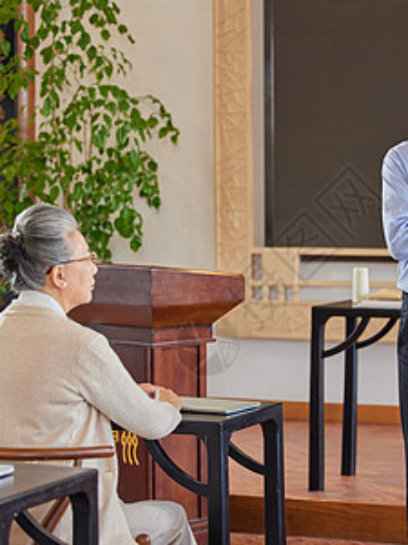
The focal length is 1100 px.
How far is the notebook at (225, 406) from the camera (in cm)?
293.9
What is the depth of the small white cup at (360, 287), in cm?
483.8
